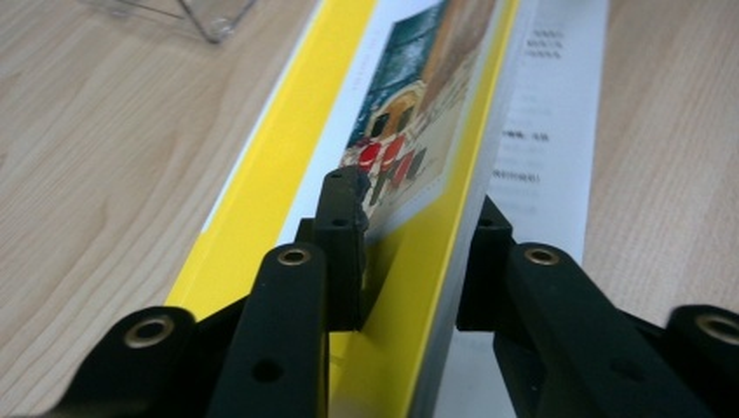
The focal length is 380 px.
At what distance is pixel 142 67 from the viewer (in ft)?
0.789

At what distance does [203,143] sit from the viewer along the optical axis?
20.0 cm

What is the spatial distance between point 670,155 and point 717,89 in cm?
4.0

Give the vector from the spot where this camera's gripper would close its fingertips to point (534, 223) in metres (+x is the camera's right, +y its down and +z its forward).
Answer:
(0.054, 0.004, 0.036)

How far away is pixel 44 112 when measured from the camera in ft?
0.784

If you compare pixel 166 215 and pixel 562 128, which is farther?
pixel 166 215

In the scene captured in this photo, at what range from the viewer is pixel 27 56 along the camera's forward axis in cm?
27.2

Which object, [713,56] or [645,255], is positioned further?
[713,56]

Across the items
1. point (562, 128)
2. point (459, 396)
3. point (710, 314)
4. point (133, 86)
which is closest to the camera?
point (710, 314)

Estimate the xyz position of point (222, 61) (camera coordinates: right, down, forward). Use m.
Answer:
(-0.089, -0.089, 0.226)

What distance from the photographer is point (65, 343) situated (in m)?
0.164

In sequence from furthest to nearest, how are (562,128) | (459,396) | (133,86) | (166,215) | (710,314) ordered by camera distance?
(133,86) > (166,215) > (562,128) > (459,396) > (710,314)

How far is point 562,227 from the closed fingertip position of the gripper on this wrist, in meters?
0.072

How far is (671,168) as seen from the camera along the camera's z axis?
14.6cm

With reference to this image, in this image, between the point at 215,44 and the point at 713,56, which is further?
the point at 215,44

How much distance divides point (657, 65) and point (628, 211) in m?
0.076

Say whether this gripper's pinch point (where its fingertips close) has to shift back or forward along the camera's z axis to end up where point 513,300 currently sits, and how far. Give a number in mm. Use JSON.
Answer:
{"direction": "back", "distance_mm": 41}

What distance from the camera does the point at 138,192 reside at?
0.194m

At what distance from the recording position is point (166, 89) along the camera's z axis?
8.87 inches

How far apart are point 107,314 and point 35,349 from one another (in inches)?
1.35

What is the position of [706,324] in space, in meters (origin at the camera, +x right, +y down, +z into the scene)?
(0.052, 0.018, 0.058)

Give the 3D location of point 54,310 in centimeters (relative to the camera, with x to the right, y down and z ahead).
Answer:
(-14.5, 4.7, 17.2)

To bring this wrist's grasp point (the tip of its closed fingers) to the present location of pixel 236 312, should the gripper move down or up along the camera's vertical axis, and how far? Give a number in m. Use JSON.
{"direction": "down", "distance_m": 0.018}

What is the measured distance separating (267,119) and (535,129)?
0.422 ft

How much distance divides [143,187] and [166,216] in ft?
0.085

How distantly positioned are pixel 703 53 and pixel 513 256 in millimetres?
169

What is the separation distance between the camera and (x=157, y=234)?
7.09 inches
